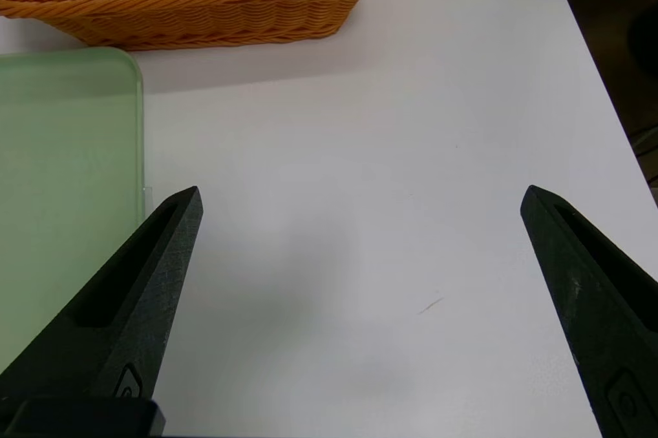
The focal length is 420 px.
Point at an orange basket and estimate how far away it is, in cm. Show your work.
Position in the image: (127, 15)
Edges: (5, 16), (347, 16)
Apparent span = 347 - 5 = 342 px
Real span ≈ 24.1 cm
Depth = focal length × real span / apparent span = 420 × 24.1 / 342 = 29.6 cm
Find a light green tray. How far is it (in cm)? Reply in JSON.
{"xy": [26, 120], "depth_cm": 33.4}
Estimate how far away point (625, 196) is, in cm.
33.8
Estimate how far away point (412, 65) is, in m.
0.373
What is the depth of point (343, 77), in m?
0.366
